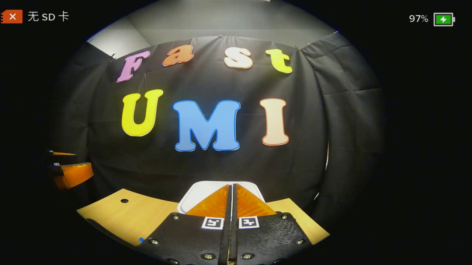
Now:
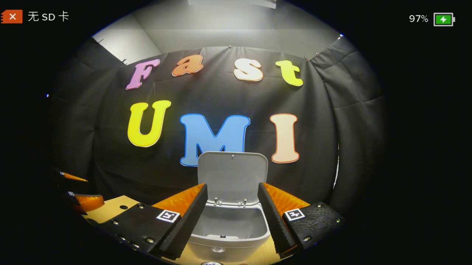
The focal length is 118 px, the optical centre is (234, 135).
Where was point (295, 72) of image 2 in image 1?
[285, 60]
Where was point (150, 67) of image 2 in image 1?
[140, 59]
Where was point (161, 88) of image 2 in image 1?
[152, 78]
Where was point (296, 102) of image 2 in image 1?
[285, 87]
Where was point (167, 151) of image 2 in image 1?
[162, 138]
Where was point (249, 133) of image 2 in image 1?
[240, 117]
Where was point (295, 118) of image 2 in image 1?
[284, 103]
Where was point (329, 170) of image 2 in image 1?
[319, 153]
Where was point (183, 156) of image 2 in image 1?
[177, 142]
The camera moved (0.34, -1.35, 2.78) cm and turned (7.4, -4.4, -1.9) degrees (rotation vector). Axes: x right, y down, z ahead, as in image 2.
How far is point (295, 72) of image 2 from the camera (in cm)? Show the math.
Same point in image 1: (285, 60)
Lens distortion: too large to triangulate
Depth by eye ≈ 66.5 cm
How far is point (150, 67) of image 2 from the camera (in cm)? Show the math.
Same point in image 1: (140, 59)
Lens distortion: too large to triangulate
Depth by eye ≈ 51.0 cm
